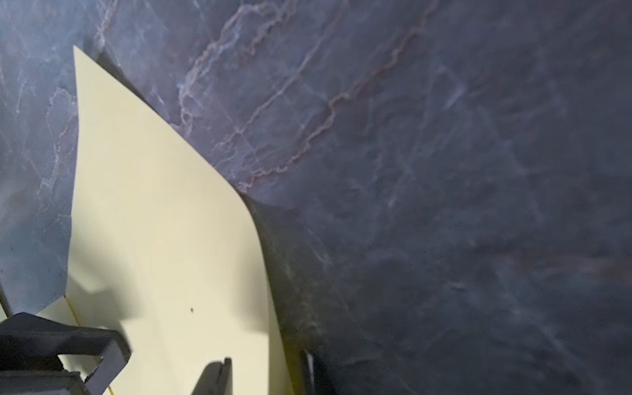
### What distance separates the spot at (78, 341) from the camera? Measure in meters.
0.155 m.

### How distant is the spot at (128, 43) from the spot at (78, 341)? Measure in meters.
0.137 m.

### is the camera less than 0.1 m away from the spot at (33, 179)
No.

